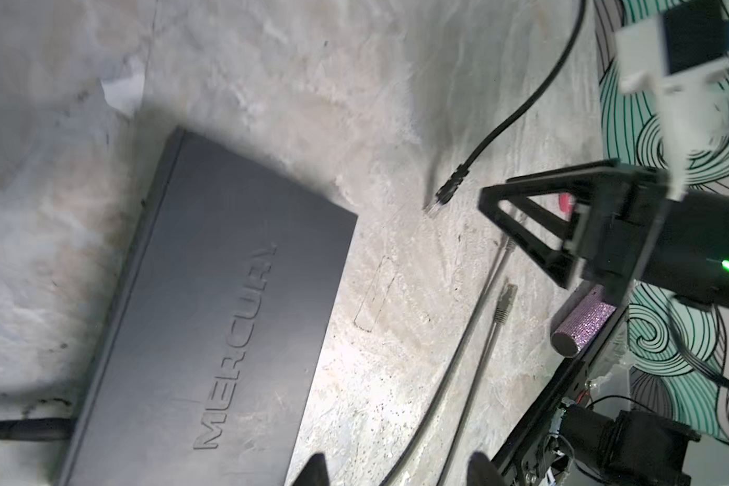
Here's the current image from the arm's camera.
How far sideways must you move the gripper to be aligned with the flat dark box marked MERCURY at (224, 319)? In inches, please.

left by 3.3 inches

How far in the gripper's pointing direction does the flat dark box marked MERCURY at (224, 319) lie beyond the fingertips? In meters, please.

0.085 meters

